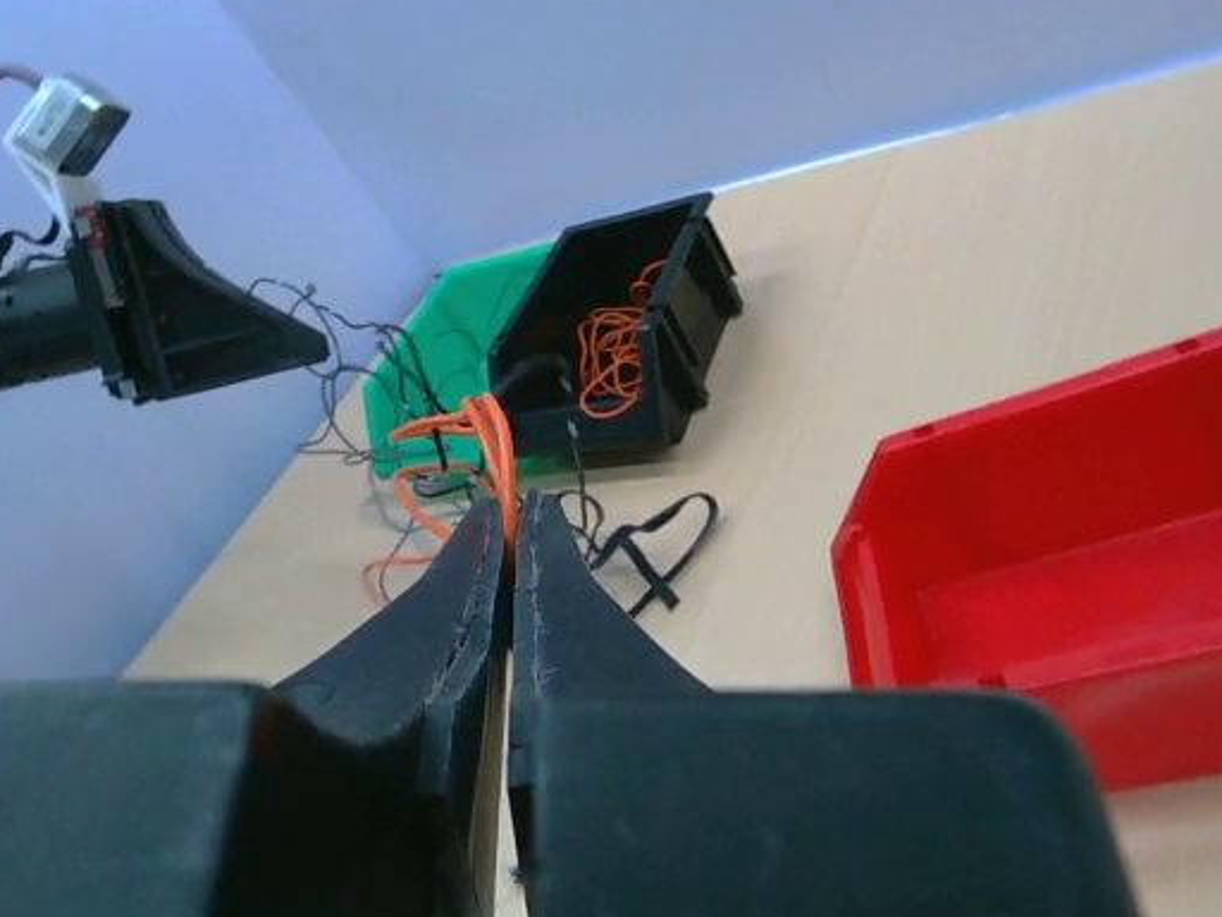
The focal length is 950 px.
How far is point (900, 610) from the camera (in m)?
0.365
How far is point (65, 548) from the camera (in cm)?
75.6
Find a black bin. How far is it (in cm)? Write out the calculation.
Pixel: (590, 271)
Edges: (490, 371), (740, 307)
Apparent size = √((740 - 490)² + (371 - 307)²) = 258 px
Physical size ≈ 17.1 cm
Depth = focal length × physical size / apparent size = 950 × 17.1 / 258 = 63.0 cm
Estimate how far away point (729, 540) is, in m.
0.478
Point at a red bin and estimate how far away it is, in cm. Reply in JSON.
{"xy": [1084, 545], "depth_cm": 36.4}
